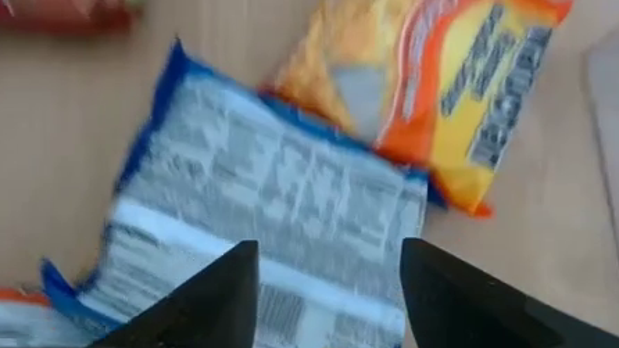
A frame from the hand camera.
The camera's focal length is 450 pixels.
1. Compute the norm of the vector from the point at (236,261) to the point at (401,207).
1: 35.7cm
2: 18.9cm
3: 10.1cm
3: 10.1cm
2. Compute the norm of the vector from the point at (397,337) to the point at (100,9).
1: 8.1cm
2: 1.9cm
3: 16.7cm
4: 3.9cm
3: 16.7cm
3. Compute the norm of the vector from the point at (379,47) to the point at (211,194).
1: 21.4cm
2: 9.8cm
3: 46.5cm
2: 9.8cm
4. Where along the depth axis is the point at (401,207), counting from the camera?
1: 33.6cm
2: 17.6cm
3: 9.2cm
2: 17.6cm
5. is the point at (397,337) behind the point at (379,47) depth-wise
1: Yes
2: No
2: No
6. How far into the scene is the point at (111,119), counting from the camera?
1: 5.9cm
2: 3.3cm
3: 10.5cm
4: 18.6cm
4: 18.6cm
